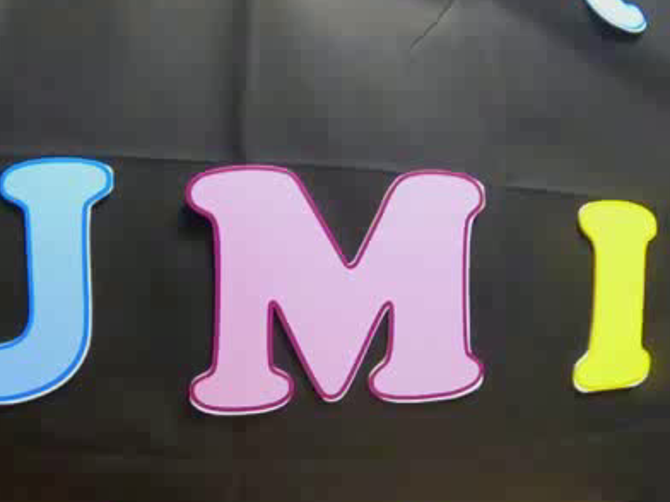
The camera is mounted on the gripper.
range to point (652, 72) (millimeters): 783
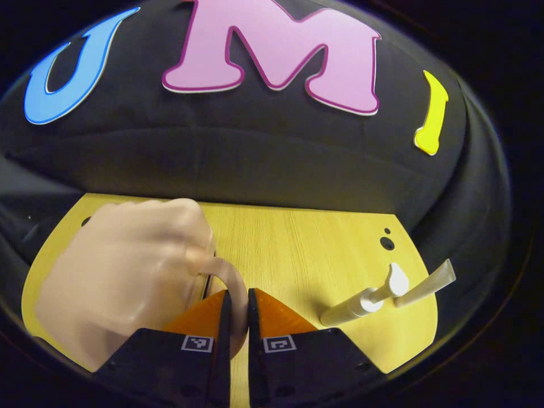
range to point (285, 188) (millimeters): 423
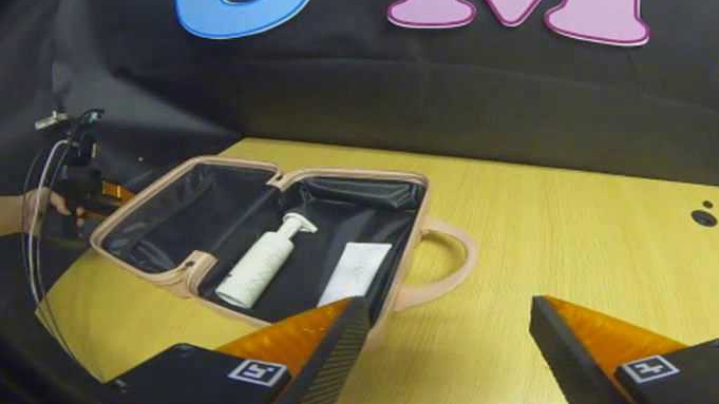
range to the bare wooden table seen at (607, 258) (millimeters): 324
